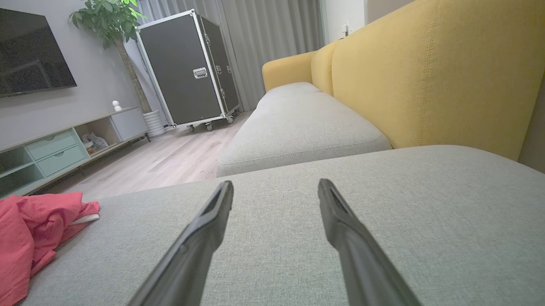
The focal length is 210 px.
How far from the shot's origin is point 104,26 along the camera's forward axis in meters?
2.489

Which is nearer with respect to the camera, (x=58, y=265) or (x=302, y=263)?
(x=302, y=263)

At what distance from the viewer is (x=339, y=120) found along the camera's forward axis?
0.754 m

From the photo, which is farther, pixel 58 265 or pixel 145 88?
pixel 145 88

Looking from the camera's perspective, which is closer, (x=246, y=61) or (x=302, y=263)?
(x=302, y=263)

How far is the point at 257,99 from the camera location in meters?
3.589

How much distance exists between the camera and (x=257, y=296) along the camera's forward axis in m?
0.195

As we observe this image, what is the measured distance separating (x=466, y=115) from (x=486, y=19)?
0.206 meters

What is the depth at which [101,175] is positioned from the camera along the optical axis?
76.92 inches

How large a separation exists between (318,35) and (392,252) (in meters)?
3.683

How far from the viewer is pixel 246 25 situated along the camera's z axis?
315.0 cm

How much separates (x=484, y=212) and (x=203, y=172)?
4.871 ft

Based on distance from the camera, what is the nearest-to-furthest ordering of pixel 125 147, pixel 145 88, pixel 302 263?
pixel 302 263, pixel 125 147, pixel 145 88

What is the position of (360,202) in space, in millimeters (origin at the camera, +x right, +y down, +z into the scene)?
(120, 44, 286)

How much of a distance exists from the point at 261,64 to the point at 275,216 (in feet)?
11.657

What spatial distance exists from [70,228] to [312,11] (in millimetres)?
3741

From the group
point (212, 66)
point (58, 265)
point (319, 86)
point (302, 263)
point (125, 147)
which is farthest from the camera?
point (125, 147)

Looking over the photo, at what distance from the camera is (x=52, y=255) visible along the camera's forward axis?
29.9cm

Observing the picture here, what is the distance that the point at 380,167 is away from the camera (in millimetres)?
374

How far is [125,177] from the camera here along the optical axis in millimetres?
1775

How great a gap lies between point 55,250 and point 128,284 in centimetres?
21.1

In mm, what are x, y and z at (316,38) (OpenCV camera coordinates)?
(668, -2015, 3175)

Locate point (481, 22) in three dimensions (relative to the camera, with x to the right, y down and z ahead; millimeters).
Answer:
(441, -314, 413)
